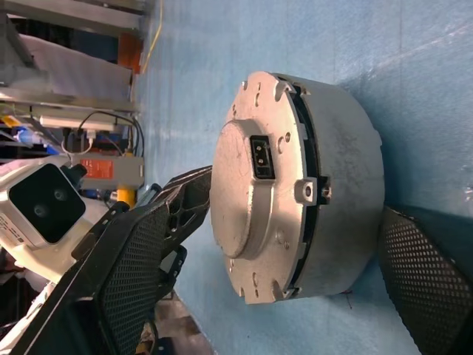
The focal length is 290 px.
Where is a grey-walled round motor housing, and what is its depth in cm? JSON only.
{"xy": [298, 188], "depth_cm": 8.4}
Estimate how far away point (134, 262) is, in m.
0.074
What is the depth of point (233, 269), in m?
0.129
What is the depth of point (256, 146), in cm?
9.7
